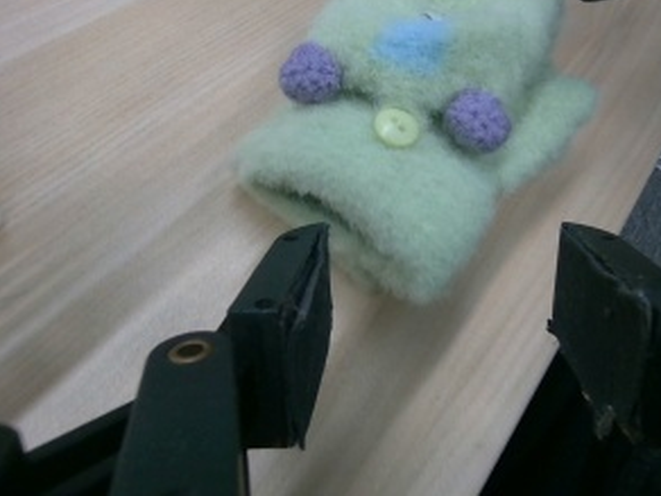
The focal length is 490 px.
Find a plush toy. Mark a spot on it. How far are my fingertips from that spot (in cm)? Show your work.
Where the fingertips would meet: pixel (447, 257), depth ≈ 11.4 cm
Plush toy: pixel (435, 112), depth ≈ 12.7 cm
Forward = object depth − fingertip depth = 12.7 − 11.4 = 1.3 cm
Right of the fingertips ≈ -0.2 cm
Down from the fingertips ≈ -3.6 cm
Straight-line distance = √(forward² + right² + down²) = √(1.3² + (-0.2)² + (-3.6)²) = 3.8 cm
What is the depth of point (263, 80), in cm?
17.5
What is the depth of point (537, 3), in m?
0.14
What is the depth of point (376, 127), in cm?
12.4
